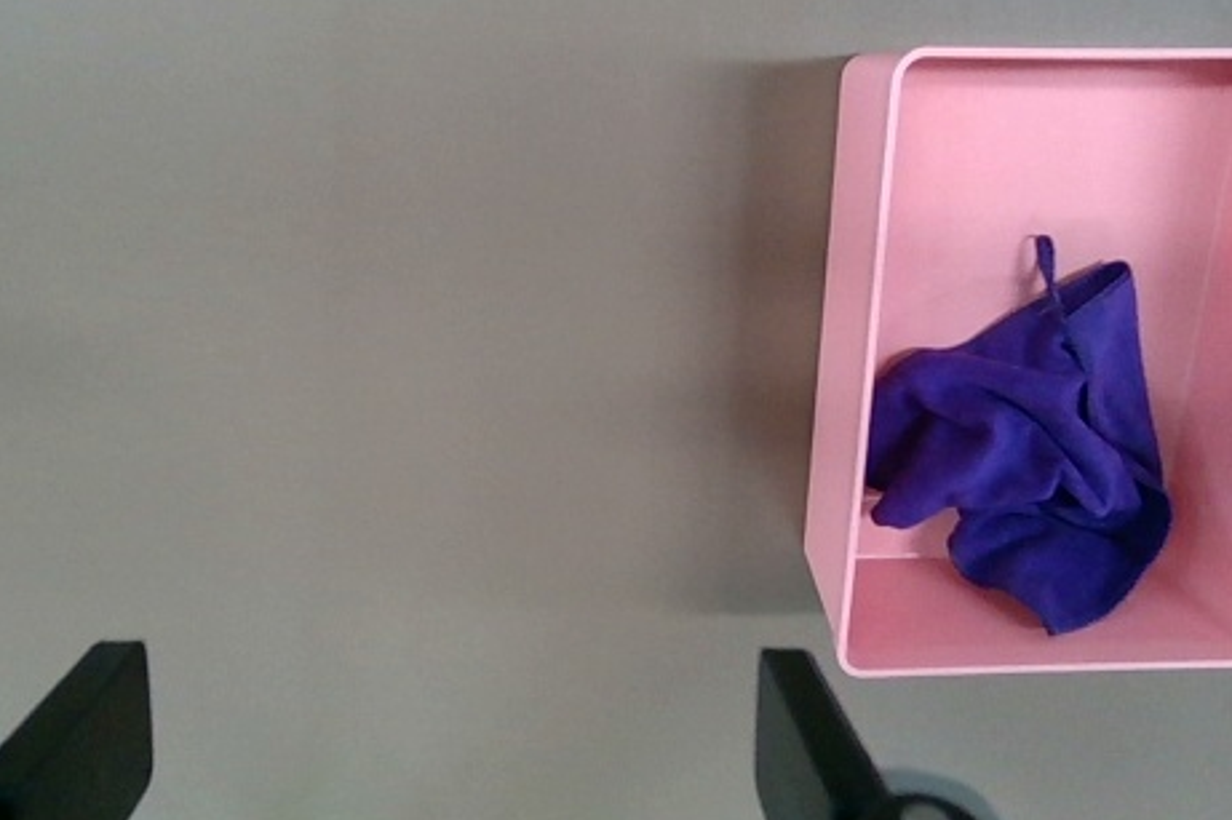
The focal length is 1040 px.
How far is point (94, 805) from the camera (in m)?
0.131
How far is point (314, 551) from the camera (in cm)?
62.0
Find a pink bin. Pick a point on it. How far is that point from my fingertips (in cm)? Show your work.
Where the fingertips would meet: pixel (465, 671), depth ≈ 16.4 cm
Pink bin: pixel (1211, 169), depth ≈ 56.9 cm
Ahead = object depth - fingertip depth = 56.9 - 16.4 = 40.5 cm
Right of the fingertips ≈ 38.7 cm
Down from the fingertips ≈ -13.0 cm
Distance = √(ahead² + right² + down²) = √(40.5² + 38.7² + (-13.0)²) = 57.5 cm
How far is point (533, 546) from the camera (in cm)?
62.3
